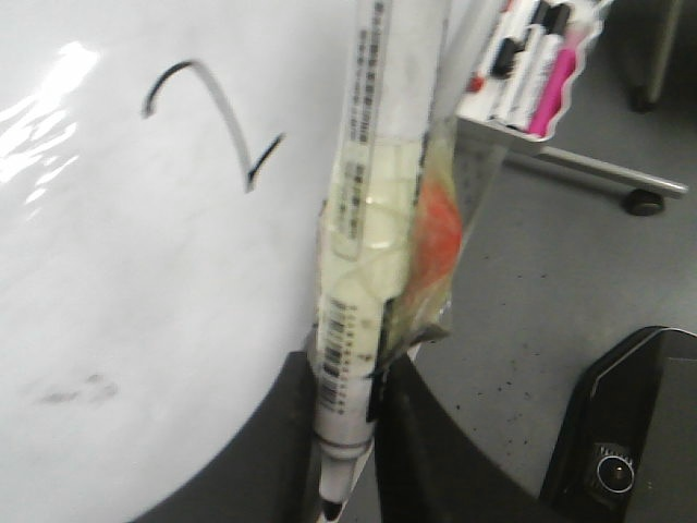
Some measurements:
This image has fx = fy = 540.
<question>how much deeper in the frame is point <212, 134> than point <378, 423></question>
<answer>Approximately 11.6 cm</answer>
<question>Point <475, 374> vs point <215, 41>, which is nearer the lens?</question>
<answer>Point <215, 41></answer>
<question>How far away from the viewer does point <11, 272> sit?</question>
<answer>Approximately 18.3 cm</answer>
<question>Point <306, 151> — depth?</question>
<answer>Approximately 24.6 cm</answer>
<question>Depth of point <274, 112> from the viewer?</question>
<answer>Approximately 23.5 cm</answer>
<question>How far is it from point <212, 134> over to point <11, 272>?</question>
<answer>Approximately 8.7 cm</answer>
